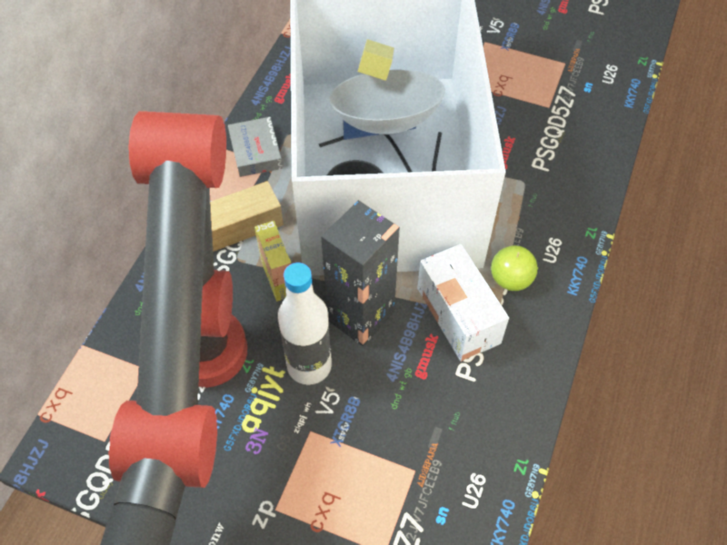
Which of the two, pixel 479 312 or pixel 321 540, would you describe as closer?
pixel 321 540

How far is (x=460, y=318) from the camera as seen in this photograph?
1.069m

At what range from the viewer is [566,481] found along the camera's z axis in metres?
1.664

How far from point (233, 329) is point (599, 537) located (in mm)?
917

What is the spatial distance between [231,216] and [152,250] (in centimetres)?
32.9

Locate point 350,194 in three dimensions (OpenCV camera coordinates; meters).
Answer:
(-0.016, -0.097, 1.034)

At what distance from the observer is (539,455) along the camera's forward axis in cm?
105.1

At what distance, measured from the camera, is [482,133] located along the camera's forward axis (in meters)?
1.130

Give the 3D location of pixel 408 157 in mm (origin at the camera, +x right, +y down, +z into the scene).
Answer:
(71, -181, 1303)

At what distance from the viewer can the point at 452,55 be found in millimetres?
1349

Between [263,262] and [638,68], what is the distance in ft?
2.413

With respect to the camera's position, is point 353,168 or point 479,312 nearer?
point 479,312

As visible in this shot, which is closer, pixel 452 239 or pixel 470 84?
pixel 452 239

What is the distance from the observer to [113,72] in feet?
4.993

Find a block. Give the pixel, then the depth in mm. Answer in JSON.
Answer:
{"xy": [376, 59], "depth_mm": 1198}

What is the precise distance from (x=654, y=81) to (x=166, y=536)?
3.533ft

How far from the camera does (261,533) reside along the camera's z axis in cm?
100.0

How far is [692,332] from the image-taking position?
6.042 ft
